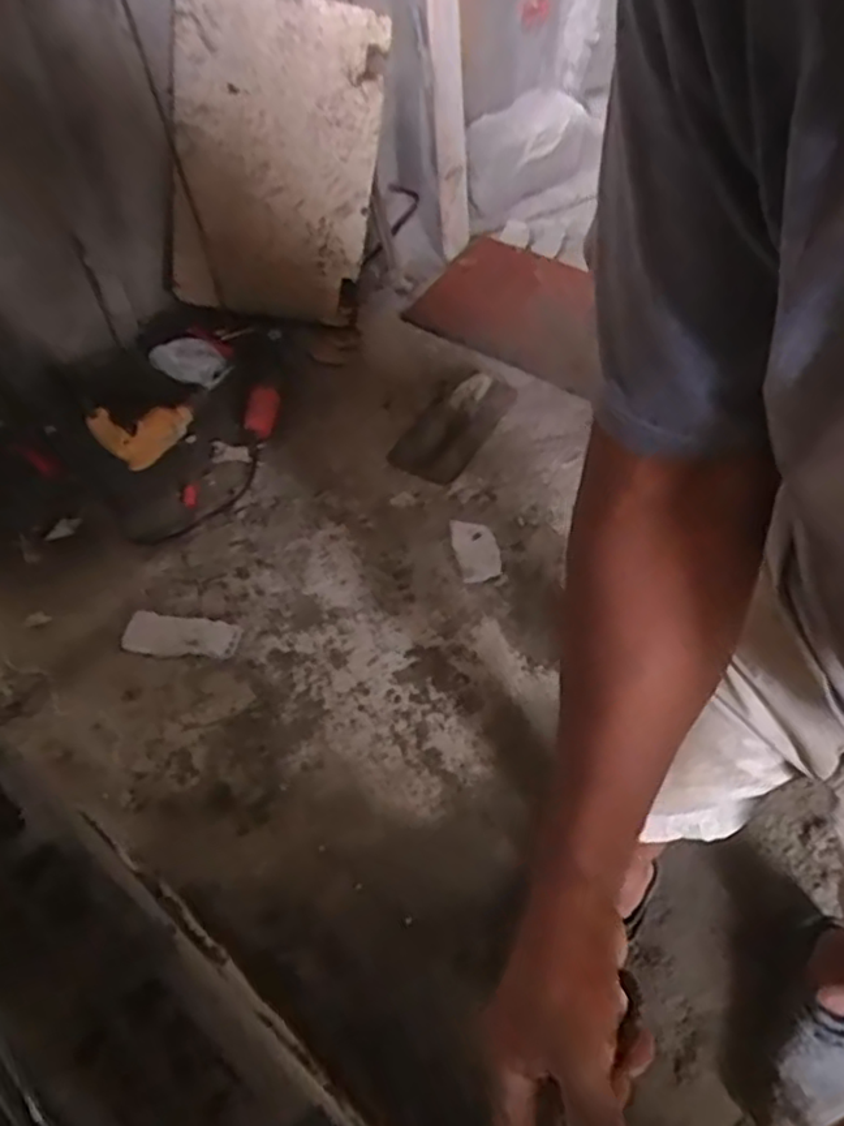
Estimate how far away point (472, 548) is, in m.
1.46
